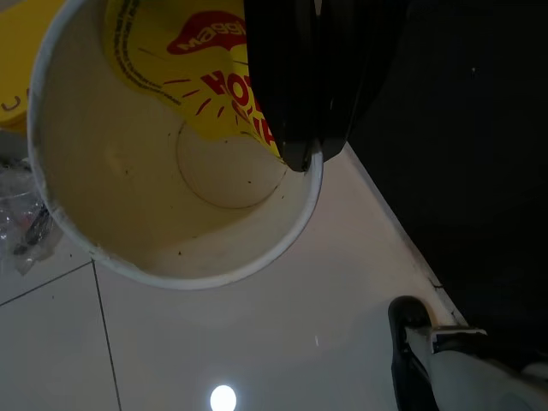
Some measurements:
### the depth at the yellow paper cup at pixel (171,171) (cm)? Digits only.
16.4

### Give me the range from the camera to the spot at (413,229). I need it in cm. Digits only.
60.1

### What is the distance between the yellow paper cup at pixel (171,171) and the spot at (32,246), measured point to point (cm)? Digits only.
63.1

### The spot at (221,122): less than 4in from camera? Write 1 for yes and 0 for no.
0

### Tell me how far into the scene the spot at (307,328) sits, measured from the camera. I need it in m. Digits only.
0.588

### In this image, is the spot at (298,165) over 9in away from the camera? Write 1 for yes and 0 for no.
0

